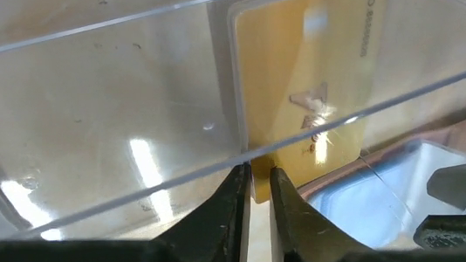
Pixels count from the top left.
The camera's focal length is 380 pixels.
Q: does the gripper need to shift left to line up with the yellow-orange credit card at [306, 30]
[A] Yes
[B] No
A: B
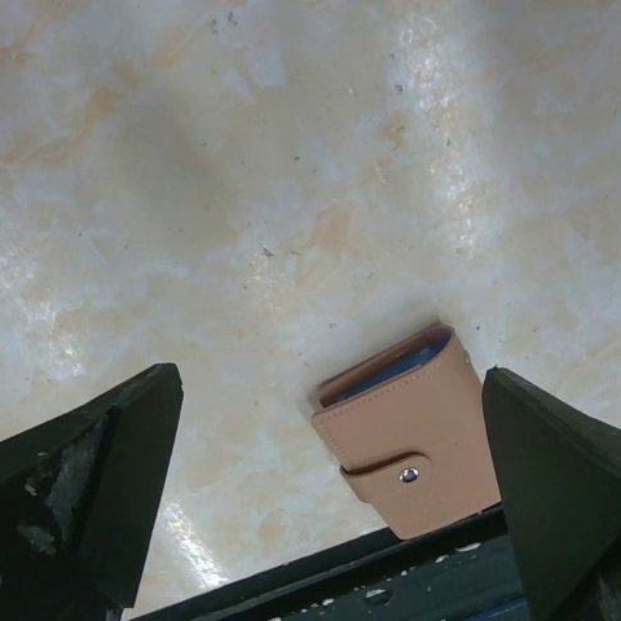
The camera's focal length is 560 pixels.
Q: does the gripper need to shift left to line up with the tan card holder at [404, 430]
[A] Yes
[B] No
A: B
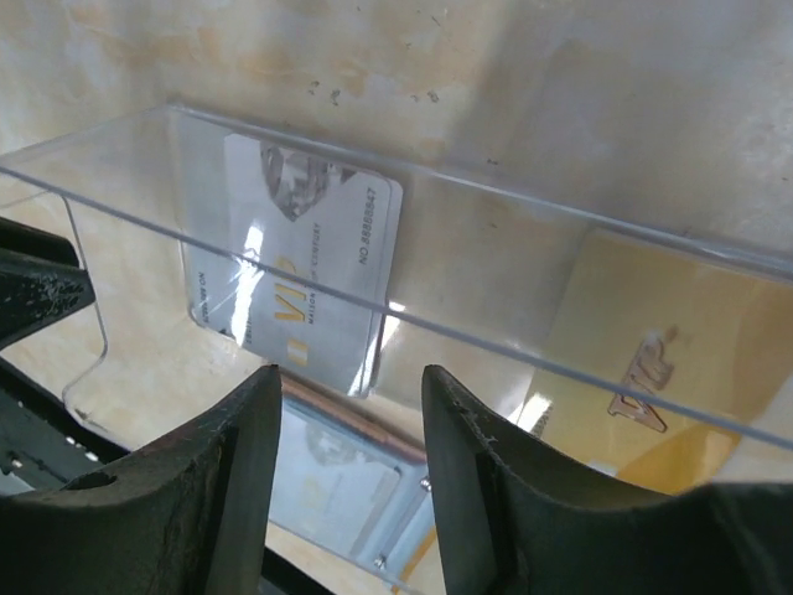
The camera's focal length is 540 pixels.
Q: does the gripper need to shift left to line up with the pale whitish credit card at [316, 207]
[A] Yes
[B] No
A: A
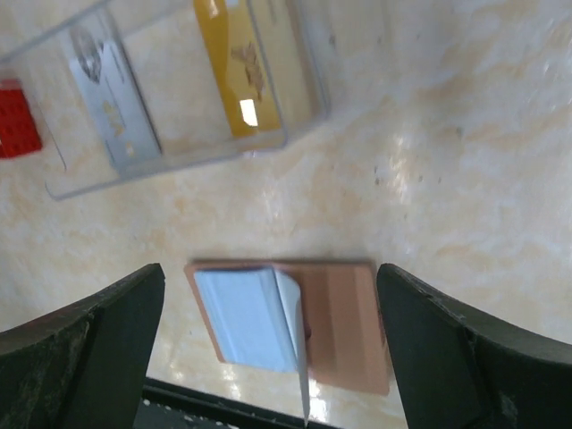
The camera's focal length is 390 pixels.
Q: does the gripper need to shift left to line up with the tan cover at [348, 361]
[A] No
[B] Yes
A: A
